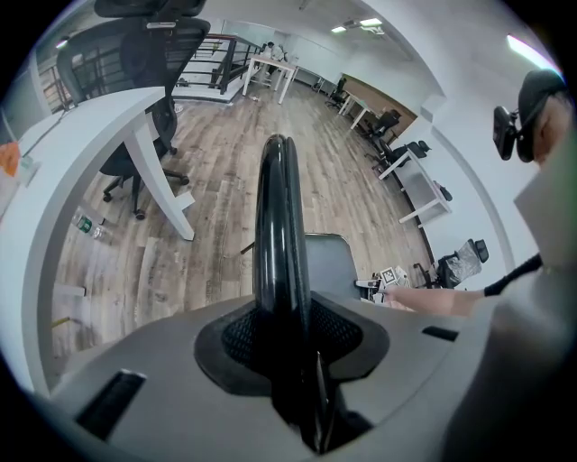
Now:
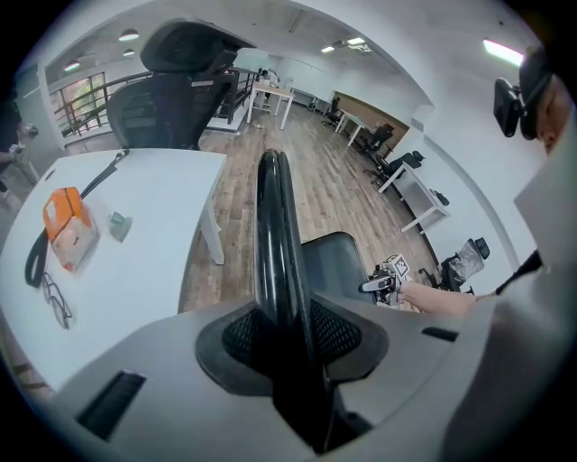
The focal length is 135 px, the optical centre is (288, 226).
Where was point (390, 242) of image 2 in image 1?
[387, 231]
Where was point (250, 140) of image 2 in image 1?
[242, 111]
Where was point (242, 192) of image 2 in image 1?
[225, 163]
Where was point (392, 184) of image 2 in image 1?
[393, 172]
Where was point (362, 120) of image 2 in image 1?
[369, 104]
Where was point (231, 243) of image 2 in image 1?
[204, 217]
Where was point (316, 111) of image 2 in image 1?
[321, 92]
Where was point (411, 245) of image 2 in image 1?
[408, 238]
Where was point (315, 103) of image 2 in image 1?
[321, 83]
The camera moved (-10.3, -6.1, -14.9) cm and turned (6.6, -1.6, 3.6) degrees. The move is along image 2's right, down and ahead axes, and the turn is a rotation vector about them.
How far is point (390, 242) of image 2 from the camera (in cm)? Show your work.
Same point in image 1: (387, 231)
Lens distortion: too large to triangulate
Depth ≈ 163.9 cm
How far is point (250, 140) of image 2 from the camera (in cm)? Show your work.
Same point in image 1: (242, 111)
Lens distortion: too large to triangulate
Depth ≈ 193.7 cm
